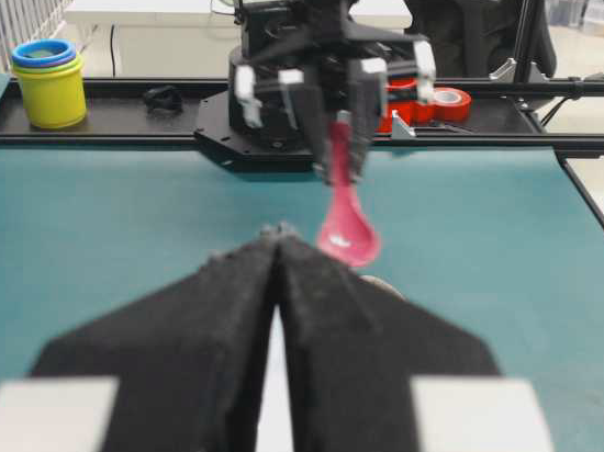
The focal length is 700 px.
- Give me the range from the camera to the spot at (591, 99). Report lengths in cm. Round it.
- I'd say 99 centimeters.
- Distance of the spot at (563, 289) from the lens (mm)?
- I'd estimate 583 millimeters.
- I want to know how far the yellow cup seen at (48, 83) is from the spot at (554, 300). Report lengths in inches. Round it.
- Straight line: 22 inches.
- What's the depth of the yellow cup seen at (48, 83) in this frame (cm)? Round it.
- 76 centimeters.
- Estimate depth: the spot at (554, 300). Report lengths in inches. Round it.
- 22 inches, roughly.
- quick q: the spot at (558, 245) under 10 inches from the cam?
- No
